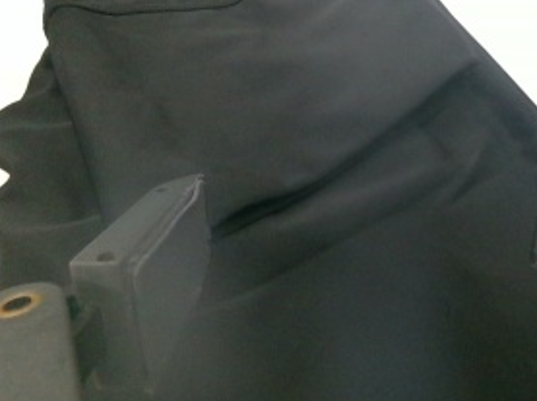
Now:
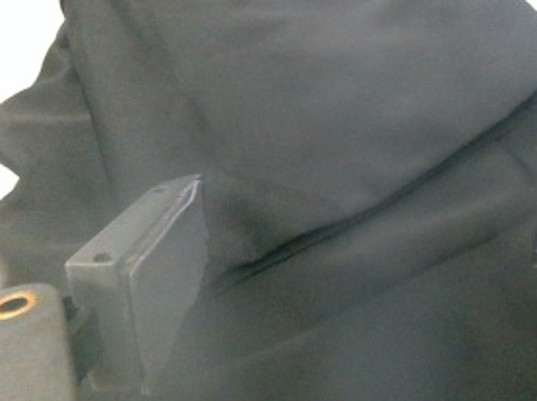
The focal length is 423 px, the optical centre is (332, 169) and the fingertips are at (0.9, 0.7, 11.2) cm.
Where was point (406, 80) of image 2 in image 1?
[345, 81]
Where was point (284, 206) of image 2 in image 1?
[235, 185]
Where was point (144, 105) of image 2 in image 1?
[118, 111]
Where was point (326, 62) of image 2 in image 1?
[277, 69]
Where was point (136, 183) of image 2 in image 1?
[112, 174]
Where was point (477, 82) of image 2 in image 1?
[399, 78]
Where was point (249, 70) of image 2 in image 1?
[210, 77]
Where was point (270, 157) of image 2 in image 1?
[229, 149]
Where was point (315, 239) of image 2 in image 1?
[264, 209]
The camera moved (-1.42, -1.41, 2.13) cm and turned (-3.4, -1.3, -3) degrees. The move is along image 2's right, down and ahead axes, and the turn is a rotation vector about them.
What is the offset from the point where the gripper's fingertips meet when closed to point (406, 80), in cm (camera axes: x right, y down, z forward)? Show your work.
Same point in image 1: (345, 81)
Lens distortion: small
Corrected for the turn = (345, 81) rotated by (3.4, 1.3, 3) degrees = (360, 55)
Shift in x = 360 - 406 = -46 px
Pixels from centre = 360 - 332 = 28 px
Depth = (focal length × move right - pixels from centre × move ahead) / shift = (423 × (-1.42) - 28 × 2.13) / (-46) = (-600.66 - 59.64) / (-46) = -660.3 / (-46) = 14.4 cm
Right of the camera = (x - centre x) × depth / focal length = (406 - 332) × 14.4 / 423 = 2.5 cm
Down from the camera = (y - centre y) × depth / focal length = (80 - 169) × 14.4 / 423 = -3.0 cm
Offset = (right, down, depth) - fingertips = (2.5, -3.0, 14.4) - (0.9, 0.7, 11.2) = (1.6, -3.7, 3.2) cm
Is that point where the fingertips would close? no
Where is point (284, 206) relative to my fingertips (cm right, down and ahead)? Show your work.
Same point in image 1: (235, 185)
Lens distortion: small
Corrected for the turn = (235, 185) rotated by (3.4, 1.3, 3) degrees = (245, 155)
Shift in y = 155 - 206 = -51 px
Pixels from centre = 155 - 169 = -14 px
Depth = (focal length × move down - pixels from centre × move ahead) / shift = (423 × (-1.41) - (-14) × 2.13) / (-51) = (-596.43 - (-29.82)) / (-51) = -566.61 / (-51) = 11.1 cm
Right of the camera = (x - centre x) × depth / focal length = (284 - 332) × 11.1 / 423 = -1.3 cm
Down from the camera = (y - centre y) × depth / focal length = (206 - 169) × 11.1 / 423 = 1.0 cm
Offset = (right, down, depth) - fingertips = (-1.3, 1.0, 11.1) - (0.9, 0.7, 11.2) = (-2.2, 0.3, -0.1) cm
Is that point where the fingertips would close? maybe
